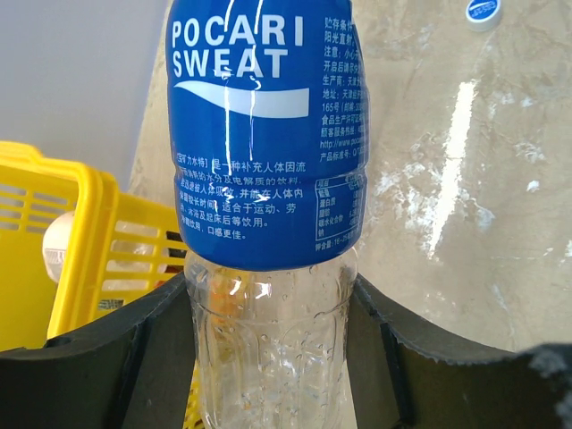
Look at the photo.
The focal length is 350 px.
The actual distance between point (76, 229) and point (538, 67) is close to 0.402 meters.
Point (375, 102) is at a depth of 0.389 meters.
The distance from the camera to point (538, 67) is 0.311 meters.
Going straight from point (272, 249) to point (555, 191) covers 0.307 meters.
Depth comparison of point (555, 191) and point (272, 249): the farther is point (555, 191).
Point (195, 231) appears at a camera distance of 0.098 meters.
Between point (418, 308) and point (76, 229), the object deeper in the scene is point (418, 308).
